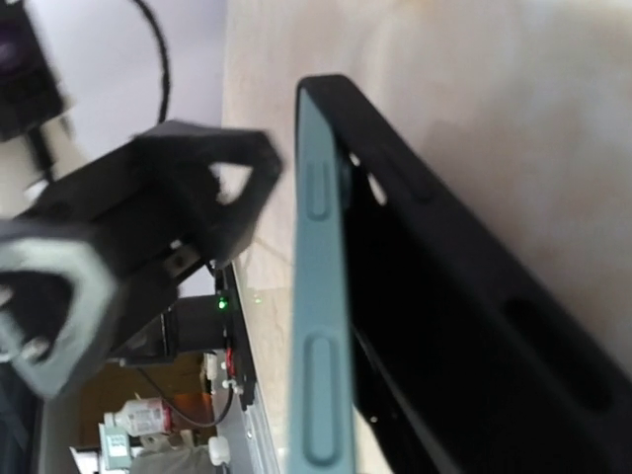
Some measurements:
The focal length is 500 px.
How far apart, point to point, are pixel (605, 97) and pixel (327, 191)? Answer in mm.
51
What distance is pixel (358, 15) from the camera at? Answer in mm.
173
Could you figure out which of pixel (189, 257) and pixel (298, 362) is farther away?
pixel (189, 257)
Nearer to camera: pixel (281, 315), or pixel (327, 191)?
pixel (327, 191)
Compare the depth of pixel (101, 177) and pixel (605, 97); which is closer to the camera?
pixel (605, 97)
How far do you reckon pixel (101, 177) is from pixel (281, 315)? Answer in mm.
179
